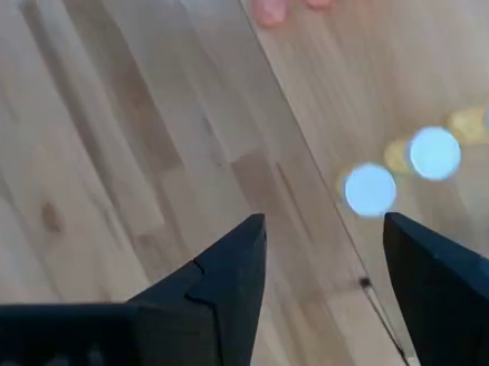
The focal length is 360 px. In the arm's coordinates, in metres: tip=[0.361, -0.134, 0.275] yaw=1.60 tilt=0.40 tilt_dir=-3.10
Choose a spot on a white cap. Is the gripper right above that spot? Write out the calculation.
White cap: at (434, 147)
Where the gripper would land: (308, 194)
Offset right in the picture ≈ 0.059 m
Offset up in the picture ≈ 0.031 m
Picture right, in the arm's axes = (cos(yaw), sin(yaw)) = (cos(1.60), sin(1.60)) = (-0.029, 1.000)
Picture up, in the arm's axes = (-sin(yaw), cos(yaw)) = (-1.000, -0.029)
Move = offset right · picture right + offset up · picture up = 0.059 · (-0.029, 1.000) + 0.031 · (-1.000, -0.029) = (-0.033, 0.058) m
Target = tip + move = (0.361, -0.134) + (-0.033, 0.058) = (0.328, -0.076) m
Length of the move = √((-0.033)² + 0.058²) = 0.067 m
Lined up (within 0.02 m)? 0.067 ≥ 0.02, so no
